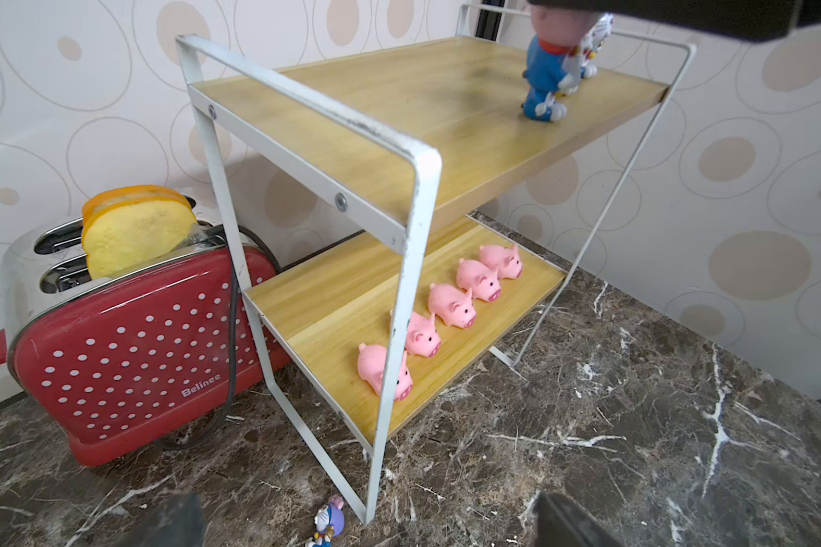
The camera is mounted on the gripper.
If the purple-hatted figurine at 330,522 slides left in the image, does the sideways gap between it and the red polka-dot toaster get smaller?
yes
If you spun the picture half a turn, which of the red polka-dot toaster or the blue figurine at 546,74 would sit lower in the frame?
the blue figurine
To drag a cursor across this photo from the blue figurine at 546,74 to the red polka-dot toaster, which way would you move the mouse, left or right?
left
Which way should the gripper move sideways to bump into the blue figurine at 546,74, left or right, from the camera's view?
right
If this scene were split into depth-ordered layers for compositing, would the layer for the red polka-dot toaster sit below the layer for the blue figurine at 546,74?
yes
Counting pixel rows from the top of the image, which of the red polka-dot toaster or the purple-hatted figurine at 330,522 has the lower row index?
the red polka-dot toaster
